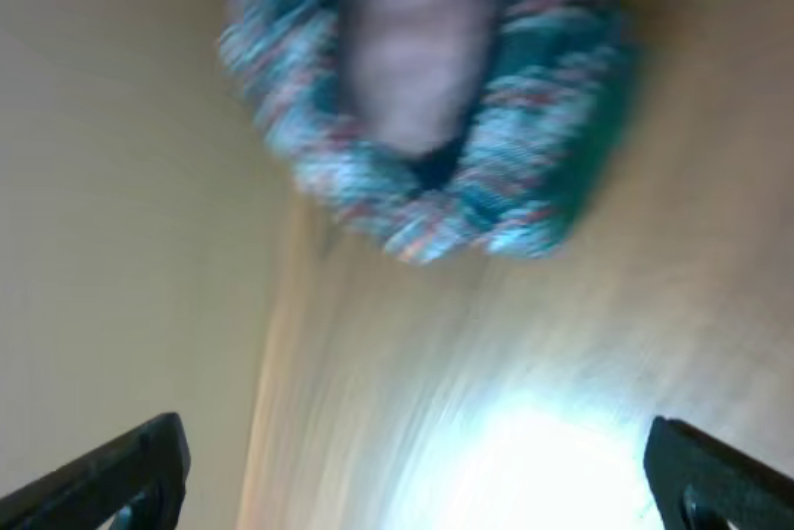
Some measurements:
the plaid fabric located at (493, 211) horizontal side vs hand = right
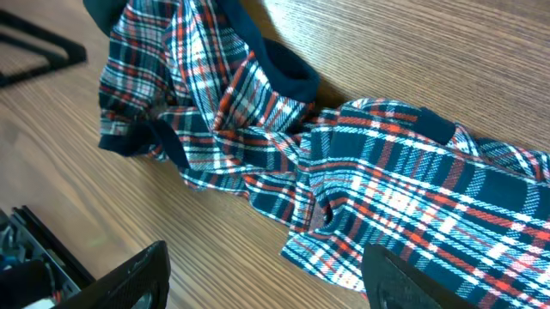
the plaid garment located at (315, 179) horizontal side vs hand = right
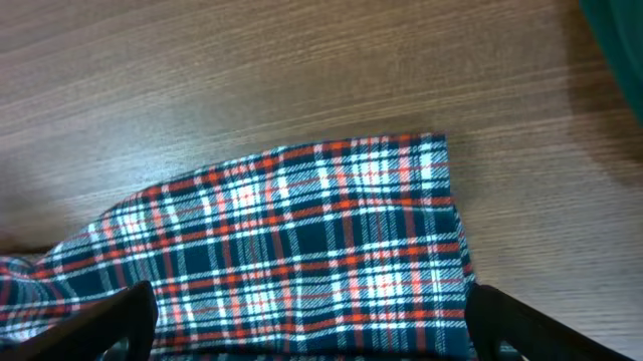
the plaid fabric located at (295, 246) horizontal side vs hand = left
